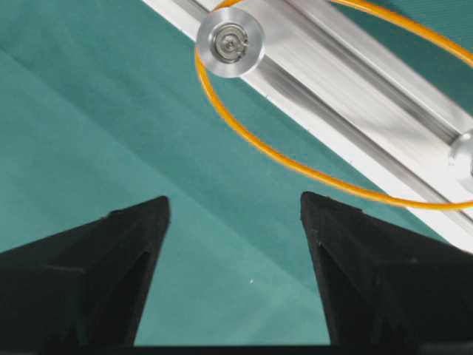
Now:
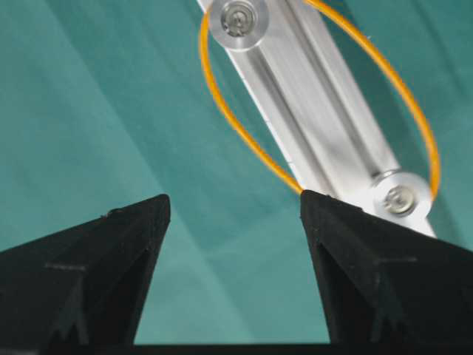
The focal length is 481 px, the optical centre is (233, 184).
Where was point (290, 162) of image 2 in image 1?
[350, 161]
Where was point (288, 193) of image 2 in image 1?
hidden
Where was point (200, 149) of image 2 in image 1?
[257, 180]
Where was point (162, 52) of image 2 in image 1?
[182, 100]
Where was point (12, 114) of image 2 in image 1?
[74, 212]
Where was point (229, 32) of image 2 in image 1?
[227, 60]
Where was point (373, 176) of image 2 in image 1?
[450, 142]
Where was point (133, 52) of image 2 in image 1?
[156, 112]
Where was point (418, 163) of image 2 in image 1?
out of view
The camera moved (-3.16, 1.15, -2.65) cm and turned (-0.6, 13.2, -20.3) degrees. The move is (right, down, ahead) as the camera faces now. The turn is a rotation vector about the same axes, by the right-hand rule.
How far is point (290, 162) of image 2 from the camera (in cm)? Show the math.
Match in image 1: (350, 161)
Lens distortion: small
With the camera's turn undone = (350, 161) rotated by (0.6, -13.2, 20.3) degrees = (241, 178)
Parallax in x = 241 - 290 = -49 px
Pixels from centre = 241 - 233 = 8 px
Depth = (focal length * move right - pixels from centre * move ahead) / parallax = (481 * (-3.16) - 8 * (-2.65)) / (-49) = (-1519.96 - (-21.2)) / (-49) = -1498.76 / (-49) = 30.6 cm
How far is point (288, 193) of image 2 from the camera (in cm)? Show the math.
Match in image 1: hidden, so can't triangulate
Depth by eye ~ 33.6 cm
